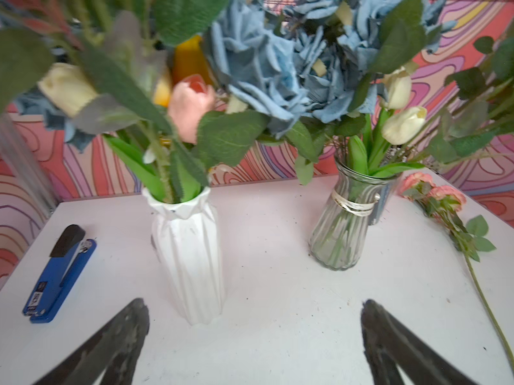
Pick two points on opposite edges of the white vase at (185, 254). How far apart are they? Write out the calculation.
Actual size: about 7.4 cm
Endpoints: (158, 260), (220, 247)
Size in pixels = sqrt((220 - 158)^2 + (260 - 247)^2) = 63 px
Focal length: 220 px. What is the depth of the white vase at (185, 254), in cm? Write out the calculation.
Depth = focal length * actual size / size in pixels = 220 * 7.4 / 63 = 25.8 cm
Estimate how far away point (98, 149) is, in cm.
52.5
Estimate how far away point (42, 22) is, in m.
0.090
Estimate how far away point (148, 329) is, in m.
0.097
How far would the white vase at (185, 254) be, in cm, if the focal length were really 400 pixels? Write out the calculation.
Depth = focal length * actual size / size in pixels = 400 * 7.4 / 63 = 47.0 cm
